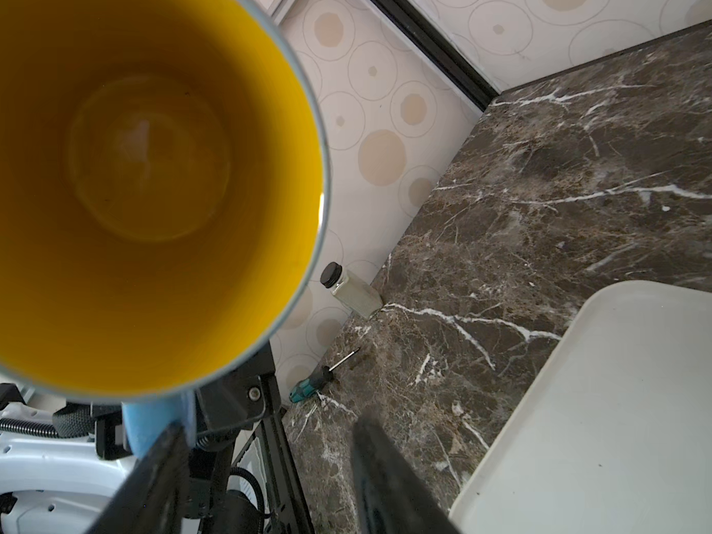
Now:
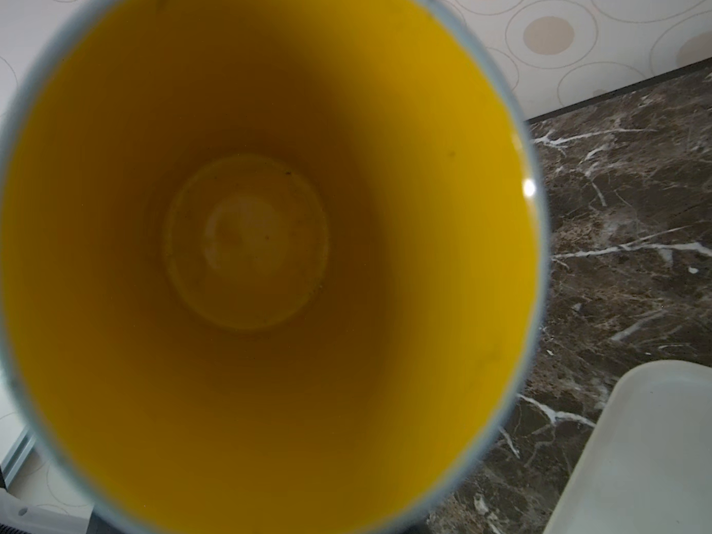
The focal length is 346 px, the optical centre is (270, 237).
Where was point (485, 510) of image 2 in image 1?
[460, 412]
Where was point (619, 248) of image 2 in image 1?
[605, 193]
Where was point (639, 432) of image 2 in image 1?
[598, 341]
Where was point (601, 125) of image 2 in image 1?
[605, 82]
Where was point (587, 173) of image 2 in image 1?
[586, 127]
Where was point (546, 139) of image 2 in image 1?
[553, 96]
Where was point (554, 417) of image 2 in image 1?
[529, 335]
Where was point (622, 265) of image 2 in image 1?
[605, 207]
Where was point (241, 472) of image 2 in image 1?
moved
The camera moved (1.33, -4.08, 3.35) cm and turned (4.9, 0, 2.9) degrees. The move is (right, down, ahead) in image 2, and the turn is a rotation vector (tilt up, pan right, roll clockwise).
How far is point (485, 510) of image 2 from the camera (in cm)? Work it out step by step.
Match in image 1: (460, 412)
Lens distortion: small, but non-square pixels can throw off triangulation
Depth by eye ~ 31.7 cm
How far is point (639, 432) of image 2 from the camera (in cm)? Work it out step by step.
Match in image 1: (598, 341)
Lens distortion: small, but non-square pixels can throw off triangulation
Depth by eye ~ 25.3 cm
